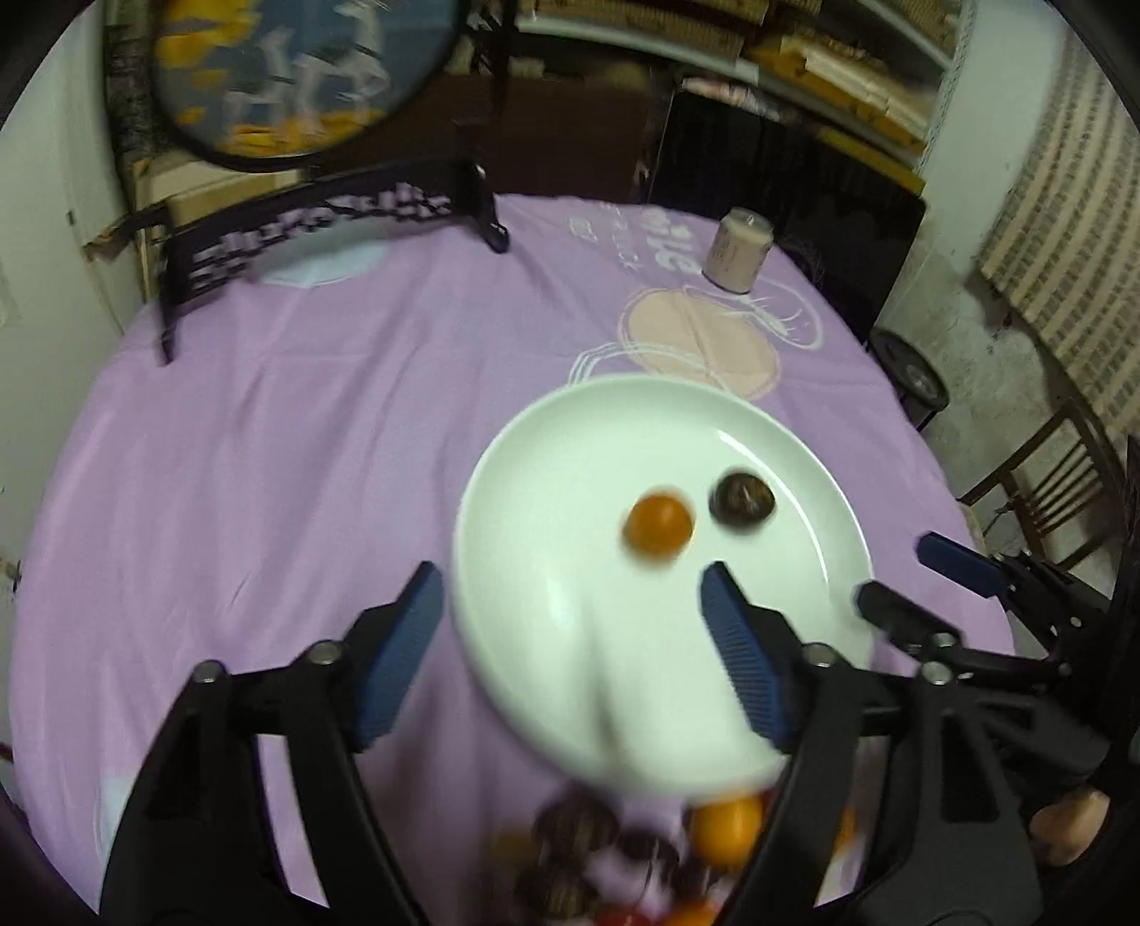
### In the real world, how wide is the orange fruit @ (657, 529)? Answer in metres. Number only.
0.036

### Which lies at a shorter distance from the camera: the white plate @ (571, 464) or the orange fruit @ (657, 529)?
orange fruit

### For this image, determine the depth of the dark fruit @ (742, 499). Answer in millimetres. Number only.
251

